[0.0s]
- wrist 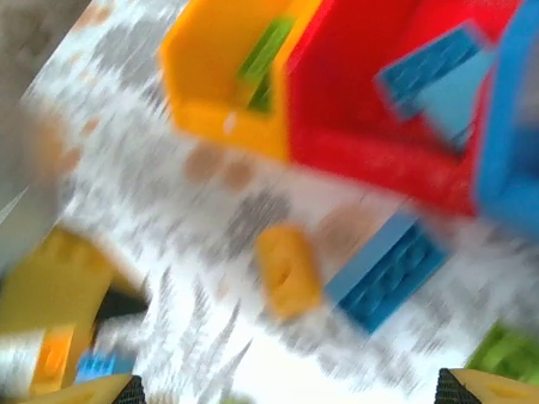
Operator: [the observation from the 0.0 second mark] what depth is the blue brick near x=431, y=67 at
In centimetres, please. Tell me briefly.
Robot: The camera is 29.2 centimetres from the blue brick near x=431, y=67.
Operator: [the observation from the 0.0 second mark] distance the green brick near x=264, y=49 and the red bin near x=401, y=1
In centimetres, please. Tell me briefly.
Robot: 11.8 centimetres
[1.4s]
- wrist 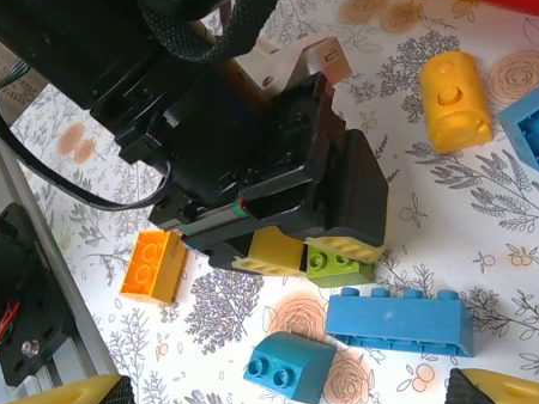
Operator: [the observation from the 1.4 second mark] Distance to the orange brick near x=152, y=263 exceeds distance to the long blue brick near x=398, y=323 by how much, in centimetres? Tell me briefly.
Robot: 12.0 centimetres more distance.
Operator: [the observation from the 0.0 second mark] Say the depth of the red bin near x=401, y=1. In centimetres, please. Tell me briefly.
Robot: The red bin near x=401, y=1 sits about 33.1 centimetres away.
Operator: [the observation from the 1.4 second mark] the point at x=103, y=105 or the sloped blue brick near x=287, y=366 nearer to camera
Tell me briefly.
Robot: That's the point at x=103, y=105.
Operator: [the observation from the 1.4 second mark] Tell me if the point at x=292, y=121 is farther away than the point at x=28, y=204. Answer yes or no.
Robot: No.
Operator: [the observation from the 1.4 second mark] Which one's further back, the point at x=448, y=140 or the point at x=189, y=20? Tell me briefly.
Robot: The point at x=448, y=140 lies farther out.
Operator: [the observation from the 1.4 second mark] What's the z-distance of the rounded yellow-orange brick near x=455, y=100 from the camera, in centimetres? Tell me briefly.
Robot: That's 24.7 centimetres.
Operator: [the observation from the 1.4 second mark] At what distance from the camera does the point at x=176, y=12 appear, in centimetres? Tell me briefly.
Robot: 14.0 centimetres.
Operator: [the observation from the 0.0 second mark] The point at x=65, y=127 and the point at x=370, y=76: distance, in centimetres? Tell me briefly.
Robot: The distance is about 35.2 centimetres.
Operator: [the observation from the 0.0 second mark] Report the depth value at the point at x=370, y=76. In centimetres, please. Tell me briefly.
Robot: I'd say 32.5 centimetres.
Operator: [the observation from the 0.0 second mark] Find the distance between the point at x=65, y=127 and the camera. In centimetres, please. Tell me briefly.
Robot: I'd estimate 51.9 centimetres.
